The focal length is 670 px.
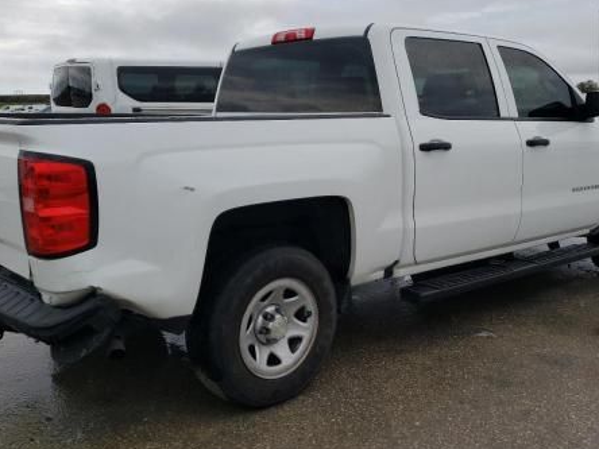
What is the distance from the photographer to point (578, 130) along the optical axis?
196 inches

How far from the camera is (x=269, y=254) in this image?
325 centimetres

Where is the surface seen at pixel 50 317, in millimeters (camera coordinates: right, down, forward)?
(-994, 371, 2685)

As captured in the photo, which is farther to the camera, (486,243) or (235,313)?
(486,243)

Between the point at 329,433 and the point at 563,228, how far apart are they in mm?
2763

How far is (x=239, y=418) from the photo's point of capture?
334cm

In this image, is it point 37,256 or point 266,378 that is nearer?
point 37,256

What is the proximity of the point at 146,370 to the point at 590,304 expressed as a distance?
3.32 metres

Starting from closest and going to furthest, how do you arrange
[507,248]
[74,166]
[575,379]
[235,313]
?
[74,166] < [235,313] < [575,379] < [507,248]

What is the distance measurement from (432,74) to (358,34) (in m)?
0.53

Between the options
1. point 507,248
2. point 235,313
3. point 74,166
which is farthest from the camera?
point 507,248

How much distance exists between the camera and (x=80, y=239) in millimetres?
2663

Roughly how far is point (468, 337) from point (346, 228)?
138cm

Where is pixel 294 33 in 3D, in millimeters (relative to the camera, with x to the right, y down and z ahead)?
(-31, -1241, 4307)

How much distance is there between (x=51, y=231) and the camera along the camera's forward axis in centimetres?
263

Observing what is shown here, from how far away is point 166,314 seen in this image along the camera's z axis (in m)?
2.94

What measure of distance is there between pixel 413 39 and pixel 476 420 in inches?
86.6

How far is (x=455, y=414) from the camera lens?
334 cm

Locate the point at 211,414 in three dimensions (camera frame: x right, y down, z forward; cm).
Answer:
(-44, 95, 337)

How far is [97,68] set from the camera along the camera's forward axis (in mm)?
13589

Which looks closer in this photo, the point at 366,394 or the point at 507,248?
the point at 366,394

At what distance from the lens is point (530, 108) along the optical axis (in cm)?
471

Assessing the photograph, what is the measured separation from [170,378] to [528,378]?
2.00 m
